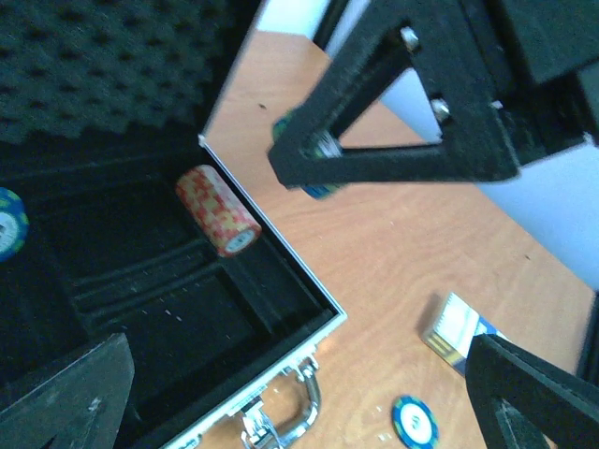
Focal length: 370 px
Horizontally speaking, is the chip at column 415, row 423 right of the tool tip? yes
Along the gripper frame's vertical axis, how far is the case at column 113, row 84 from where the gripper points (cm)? 5cm up
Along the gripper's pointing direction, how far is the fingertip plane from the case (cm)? 20cm
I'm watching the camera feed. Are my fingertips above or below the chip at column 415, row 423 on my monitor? above
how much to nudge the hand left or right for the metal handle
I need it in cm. 2cm left
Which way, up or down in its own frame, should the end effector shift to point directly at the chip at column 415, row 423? down
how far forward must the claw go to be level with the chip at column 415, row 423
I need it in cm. 12cm
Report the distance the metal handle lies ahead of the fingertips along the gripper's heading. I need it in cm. 7cm
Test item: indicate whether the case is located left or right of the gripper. left
